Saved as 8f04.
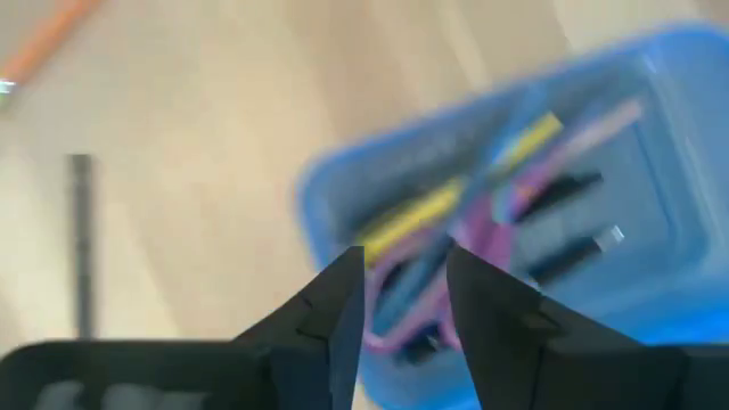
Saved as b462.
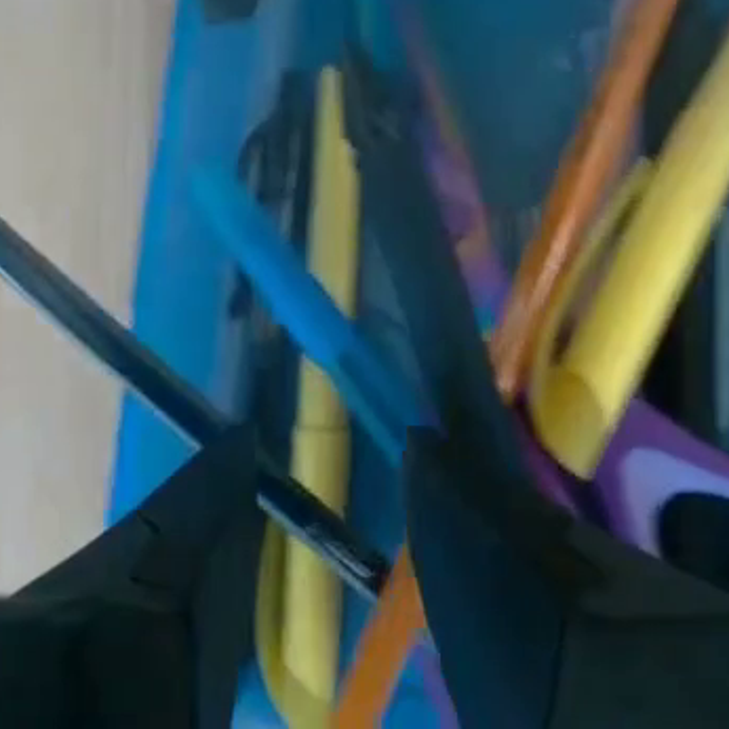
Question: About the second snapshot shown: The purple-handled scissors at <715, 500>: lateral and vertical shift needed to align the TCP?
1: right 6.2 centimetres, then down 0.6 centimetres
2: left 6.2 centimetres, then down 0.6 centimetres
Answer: 1: right 6.2 centimetres, then down 0.6 centimetres

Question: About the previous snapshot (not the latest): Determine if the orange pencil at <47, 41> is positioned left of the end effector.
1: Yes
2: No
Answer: 1: Yes

